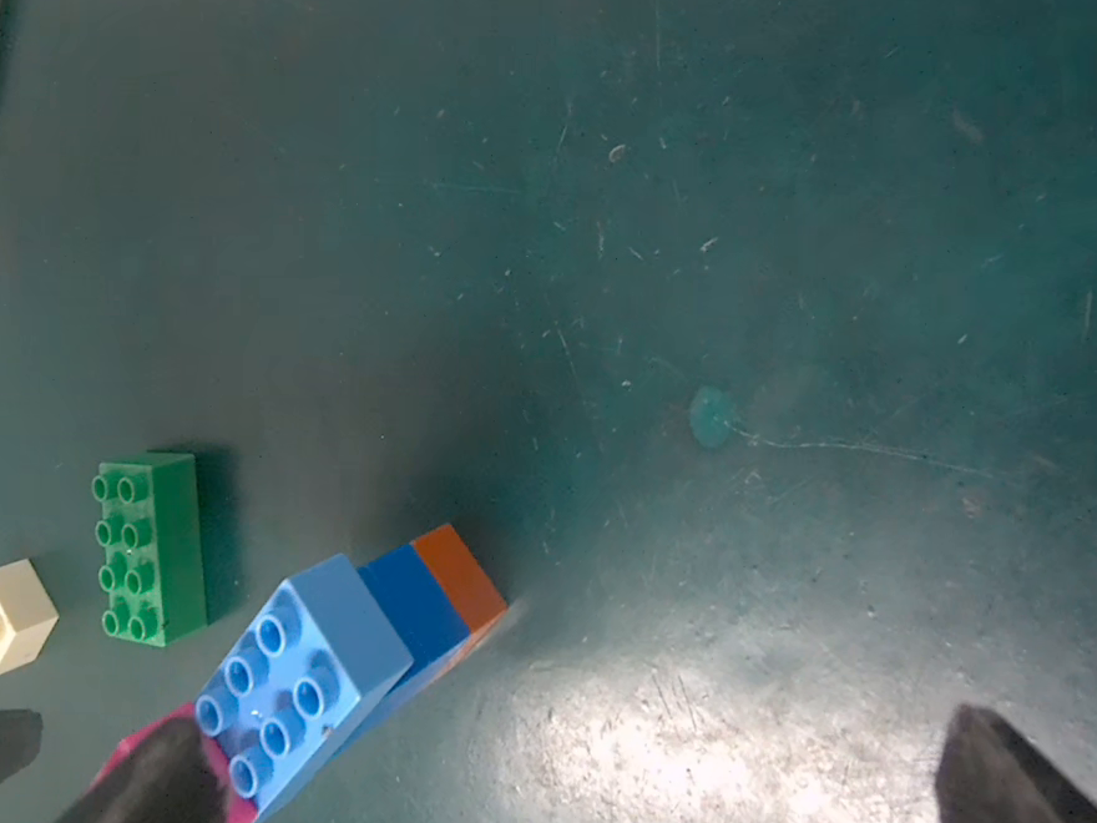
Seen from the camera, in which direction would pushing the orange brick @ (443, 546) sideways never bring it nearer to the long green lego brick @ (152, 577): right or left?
Right

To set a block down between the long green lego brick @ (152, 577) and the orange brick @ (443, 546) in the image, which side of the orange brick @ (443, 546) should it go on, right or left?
Left

